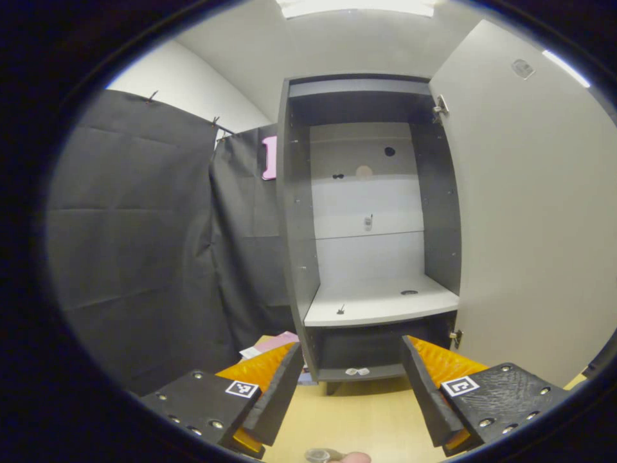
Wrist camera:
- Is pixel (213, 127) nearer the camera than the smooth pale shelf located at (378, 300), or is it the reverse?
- The smooth pale shelf located at (378, 300) is the nearer one.
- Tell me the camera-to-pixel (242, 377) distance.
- Maybe 8.3cm.
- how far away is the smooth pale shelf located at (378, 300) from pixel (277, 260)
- That's roughly 66.9cm.
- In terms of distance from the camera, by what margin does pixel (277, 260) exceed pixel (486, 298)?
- It's 81.6cm deeper.
